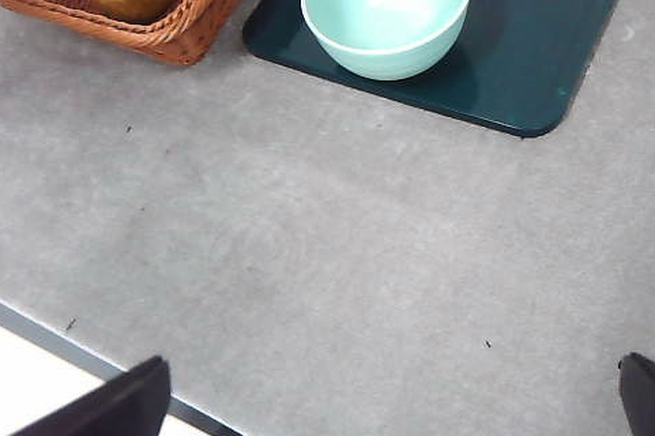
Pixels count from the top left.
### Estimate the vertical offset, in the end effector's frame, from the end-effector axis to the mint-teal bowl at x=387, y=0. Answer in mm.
63 mm up.

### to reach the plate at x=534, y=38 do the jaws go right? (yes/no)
Yes.

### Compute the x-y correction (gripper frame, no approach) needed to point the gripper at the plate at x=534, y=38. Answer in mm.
104 mm right, 37 mm up.

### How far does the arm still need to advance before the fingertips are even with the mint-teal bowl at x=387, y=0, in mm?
Approx. 409 mm.

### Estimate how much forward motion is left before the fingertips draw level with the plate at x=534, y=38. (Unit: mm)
Approx. 377 mm.

